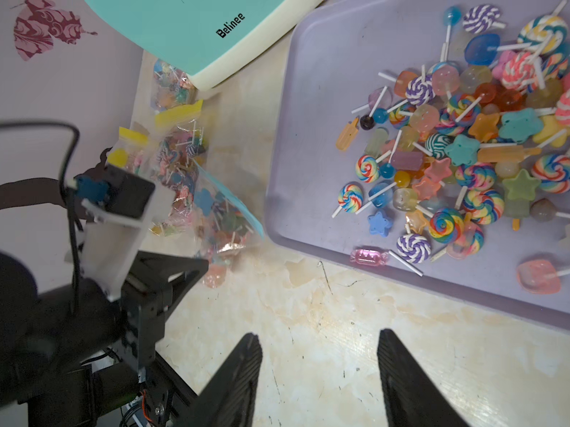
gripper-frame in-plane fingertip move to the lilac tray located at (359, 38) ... right 4.3 cm and up 12.7 cm
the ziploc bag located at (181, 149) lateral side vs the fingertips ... left
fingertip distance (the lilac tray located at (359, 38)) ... 29.4 cm
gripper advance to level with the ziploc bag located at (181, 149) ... 34.4 cm
